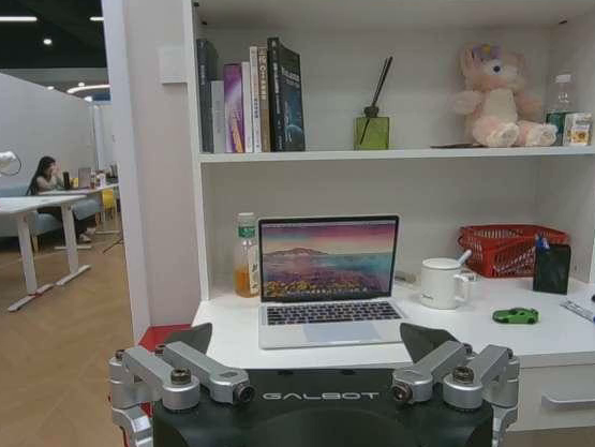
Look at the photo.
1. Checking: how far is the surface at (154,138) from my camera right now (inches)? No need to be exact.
Roughly 45 inches.
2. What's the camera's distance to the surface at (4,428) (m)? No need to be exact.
Estimated at 1.68 meters.
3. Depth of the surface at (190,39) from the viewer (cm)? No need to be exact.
About 88 centimeters.
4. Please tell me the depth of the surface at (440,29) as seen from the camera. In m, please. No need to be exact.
It's about 1.14 meters away.
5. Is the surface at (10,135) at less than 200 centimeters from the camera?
No
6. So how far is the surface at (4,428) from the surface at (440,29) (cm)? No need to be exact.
It's about 216 centimeters.
